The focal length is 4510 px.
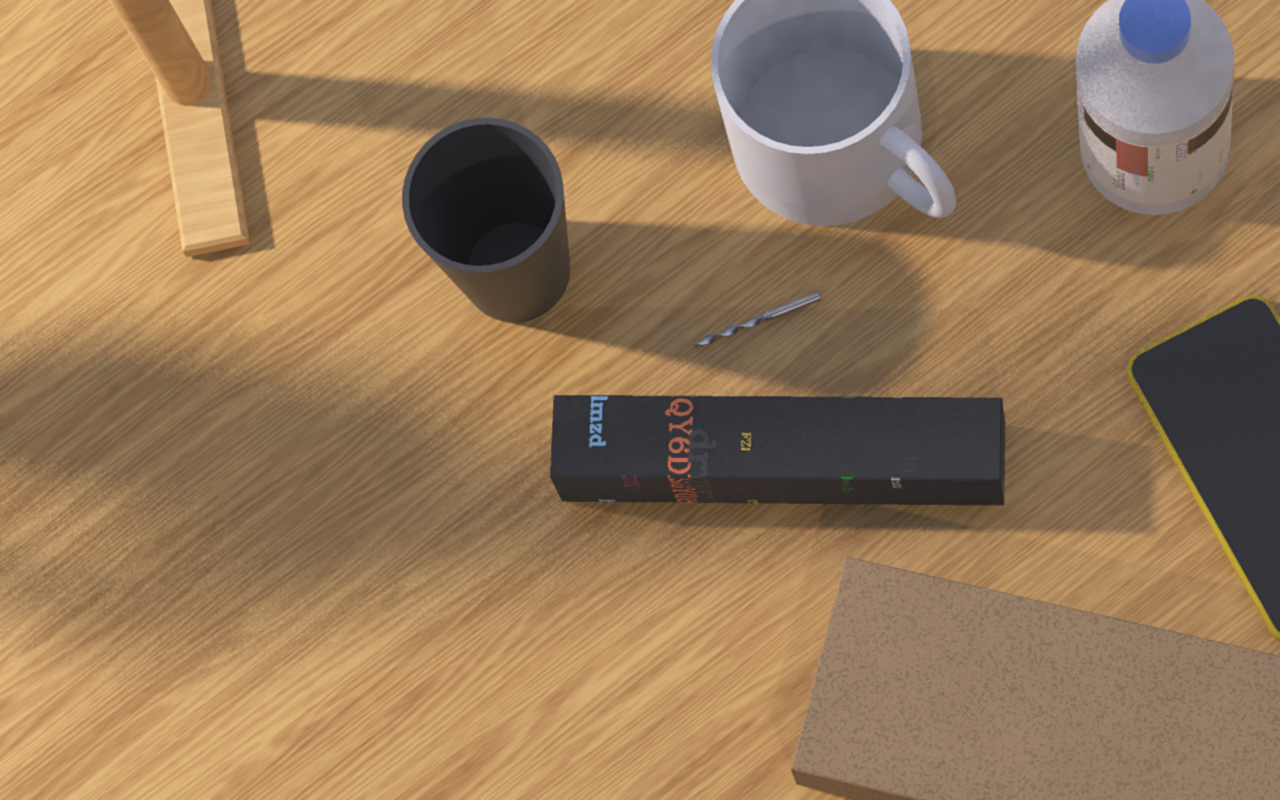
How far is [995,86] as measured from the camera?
204.9cm

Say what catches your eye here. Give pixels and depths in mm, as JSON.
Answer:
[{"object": "bottle", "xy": [1155, 102], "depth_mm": 1909}, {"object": "cup", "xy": [492, 216], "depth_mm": 2042}]

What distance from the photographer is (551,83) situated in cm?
207.4

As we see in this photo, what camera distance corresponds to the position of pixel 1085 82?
1.926 meters

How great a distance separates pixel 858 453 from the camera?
6.439ft

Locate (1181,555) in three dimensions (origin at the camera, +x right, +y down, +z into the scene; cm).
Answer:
(23.8, 6.8, 197.9)

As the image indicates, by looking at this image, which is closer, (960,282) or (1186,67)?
(1186,67)

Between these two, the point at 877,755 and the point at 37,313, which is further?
the point at 37,313

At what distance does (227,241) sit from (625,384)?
0.641ft

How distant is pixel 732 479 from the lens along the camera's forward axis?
1968mm

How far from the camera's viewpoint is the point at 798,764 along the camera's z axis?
6.354ft

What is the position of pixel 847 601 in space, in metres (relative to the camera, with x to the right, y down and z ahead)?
(0.090, 0.087, 1.954)

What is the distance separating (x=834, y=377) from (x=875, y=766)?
0.620 feet

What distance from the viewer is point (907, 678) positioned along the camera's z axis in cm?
194.2

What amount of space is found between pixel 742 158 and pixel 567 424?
0.468 feet

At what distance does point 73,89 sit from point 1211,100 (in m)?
0.539

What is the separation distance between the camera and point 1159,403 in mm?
1991

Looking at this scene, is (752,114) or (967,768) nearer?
(967,768)
